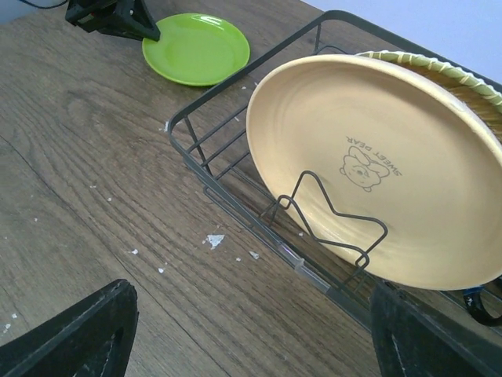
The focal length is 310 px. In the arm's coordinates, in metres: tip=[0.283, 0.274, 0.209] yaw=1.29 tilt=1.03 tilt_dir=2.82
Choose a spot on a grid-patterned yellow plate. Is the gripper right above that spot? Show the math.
Grid-patterned yellow plate: pixel (463, 86)
Spot straight below the gripper: (241, 358)
Error right in the picture ~ 0.145 m
Error up in the picture ~ 0.150 m
Picture right, in the arm's axes = (cos(yaw), sin(yaw)) = (cos(1.29), sin(1.29)) = (0.277, 0.961)
Picture up, in the arm's axes = (-sin(yaw), cos(yaw)) = (-0.961, 0.277)
Move = error right * picture right + error up * picture up = 0.145 * (0.277, 0.961) + 0.150 * (-0.961, 0.277) = (-0.104, 0.181) m
Goal = tip + move = (0.283, 0.274) + (-0.104, 0.181) = (0.179, 0.455) m
Length of the move = sqrt((-0.104)**2 + 0.181**2) = 0.209 m
Lined up (within 0.02 m)? 0.209 >= 0.02, so no
